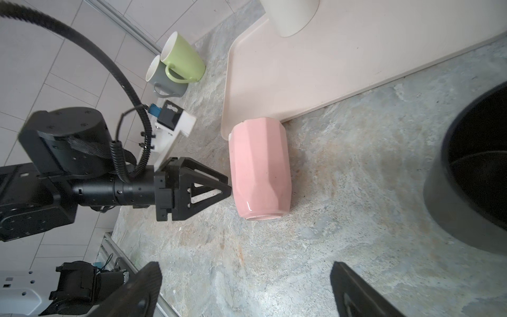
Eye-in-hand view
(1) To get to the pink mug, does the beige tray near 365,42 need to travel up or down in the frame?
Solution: down
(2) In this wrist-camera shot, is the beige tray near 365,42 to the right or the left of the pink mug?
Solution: right
